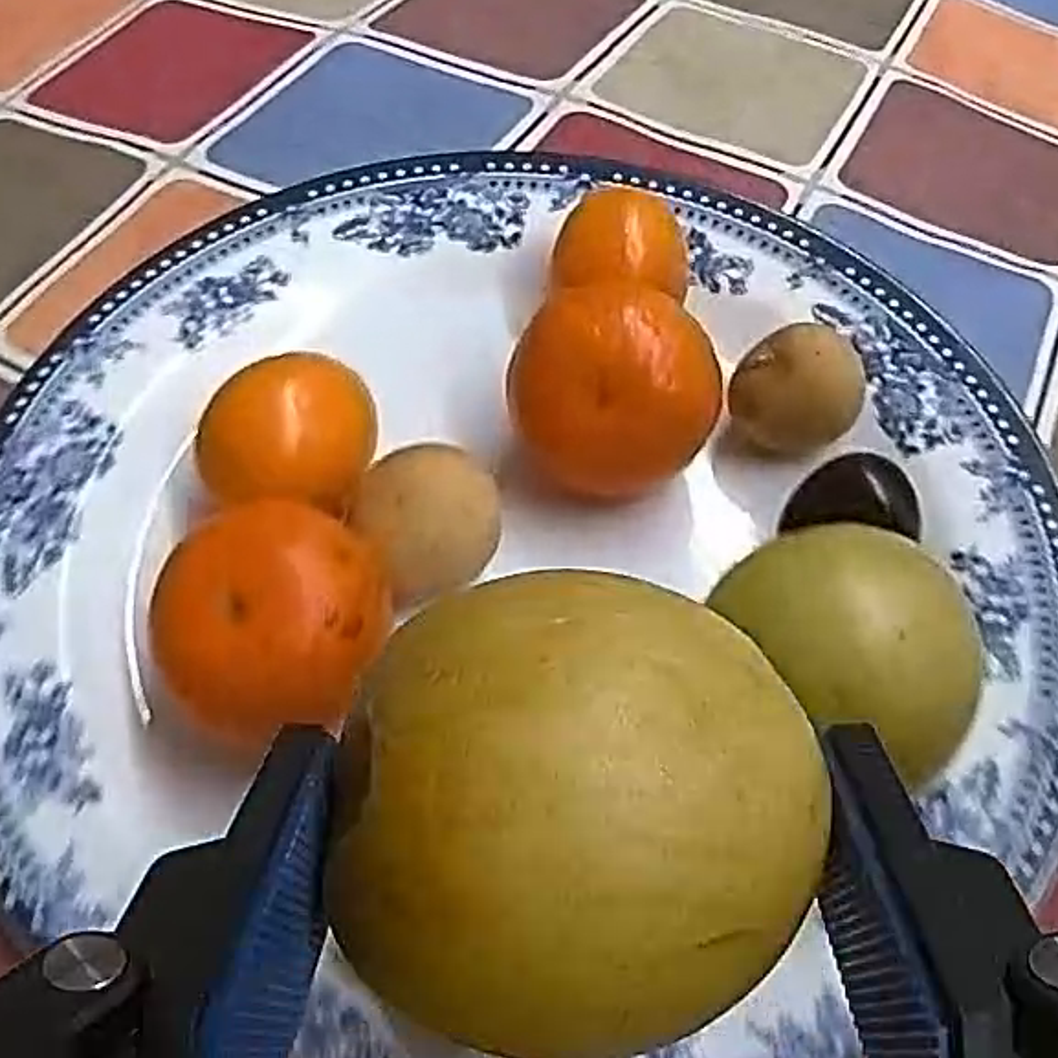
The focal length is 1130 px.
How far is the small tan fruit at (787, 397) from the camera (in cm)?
22.6
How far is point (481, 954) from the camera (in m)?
0.090
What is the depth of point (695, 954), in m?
0.091
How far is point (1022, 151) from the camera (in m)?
0.313
